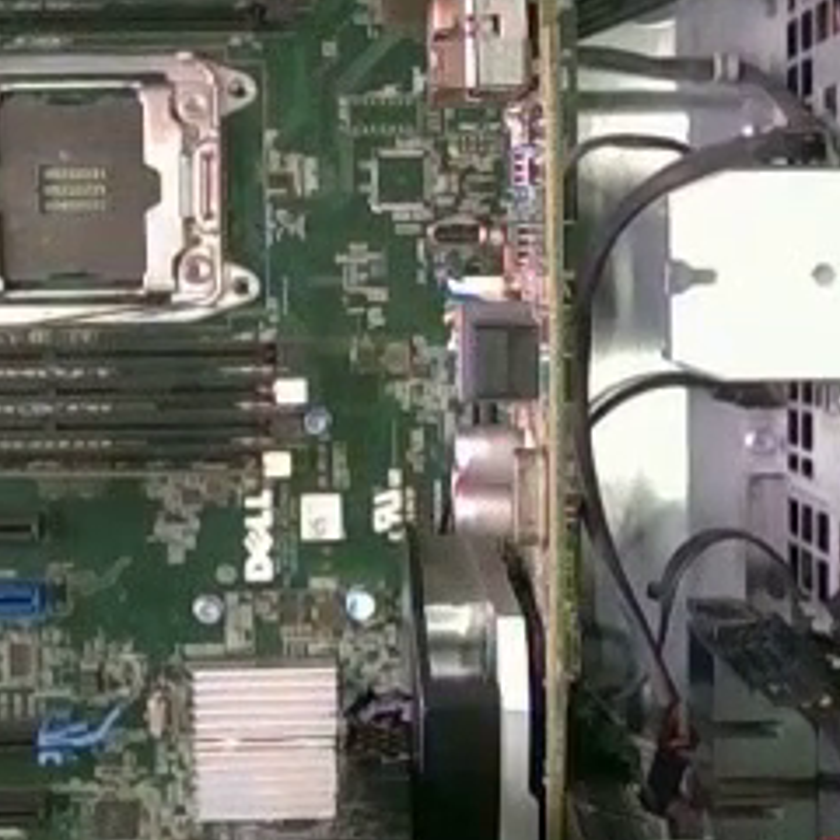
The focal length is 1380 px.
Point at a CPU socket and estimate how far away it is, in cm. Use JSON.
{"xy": [68, 166], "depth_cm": 38.9}
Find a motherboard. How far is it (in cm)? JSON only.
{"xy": [47, 299], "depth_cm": 38.9}
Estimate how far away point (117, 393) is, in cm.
39.2
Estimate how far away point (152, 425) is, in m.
0.393
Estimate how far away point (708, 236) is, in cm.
31.7
